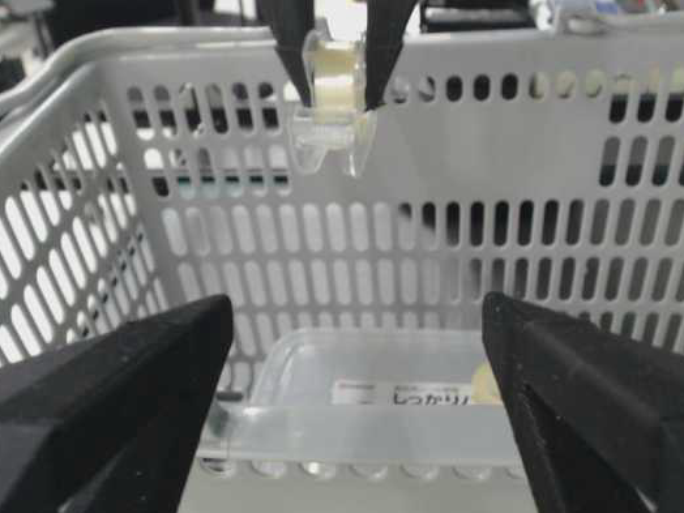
* **camera range to point column 385, row 184:** 50.5 centimetres.
* **point column 325, row 347 z-depth:** 48.2 centimetres.
* **point column 319, row 266 z distance from camera:** 55.1 centimetres.
* **closest to lens, point column 473, row 358 or point column 497, row 373:** Point column 497, row 373.
* **depth at point column 144, row 495:** 12.1 centimetres.
